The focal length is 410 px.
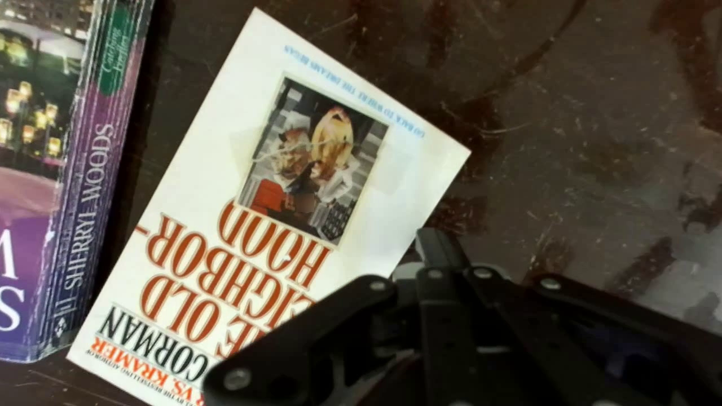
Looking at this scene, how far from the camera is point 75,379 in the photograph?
21.0cm

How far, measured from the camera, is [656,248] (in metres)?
0.197

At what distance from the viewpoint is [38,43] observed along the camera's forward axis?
15.3 cm

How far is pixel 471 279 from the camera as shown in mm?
125

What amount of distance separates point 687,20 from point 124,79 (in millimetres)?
241

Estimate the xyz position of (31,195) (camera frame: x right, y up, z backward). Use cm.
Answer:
(-13.2, 0.4, -16.4)

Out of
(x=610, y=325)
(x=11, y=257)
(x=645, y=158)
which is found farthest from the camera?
(x=645, y=158)

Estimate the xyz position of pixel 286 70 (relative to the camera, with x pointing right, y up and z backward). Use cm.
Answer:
(-3.2, 5.7, -17.2)

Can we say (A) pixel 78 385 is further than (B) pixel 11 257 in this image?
Yes

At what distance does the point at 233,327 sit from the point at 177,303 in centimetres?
2.7

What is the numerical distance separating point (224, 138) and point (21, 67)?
0.076 metres

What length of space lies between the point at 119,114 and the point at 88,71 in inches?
0.90

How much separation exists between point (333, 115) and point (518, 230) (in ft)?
0.336

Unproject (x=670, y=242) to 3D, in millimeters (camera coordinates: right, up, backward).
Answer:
(146, -17, -197)

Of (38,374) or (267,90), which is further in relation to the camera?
(38,374)

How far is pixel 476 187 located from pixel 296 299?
9.8 centimetres

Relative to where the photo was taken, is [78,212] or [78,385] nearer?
[78,212]

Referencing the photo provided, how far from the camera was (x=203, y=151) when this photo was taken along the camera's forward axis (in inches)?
6.96

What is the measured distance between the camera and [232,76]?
0.171 m

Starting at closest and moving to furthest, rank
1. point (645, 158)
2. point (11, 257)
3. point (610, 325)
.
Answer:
point (610, 325) < point (11, 257) < point (645, 158)

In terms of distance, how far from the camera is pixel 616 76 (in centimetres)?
18.3

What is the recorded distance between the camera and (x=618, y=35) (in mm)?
180

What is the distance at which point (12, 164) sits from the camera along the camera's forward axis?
16.1cm
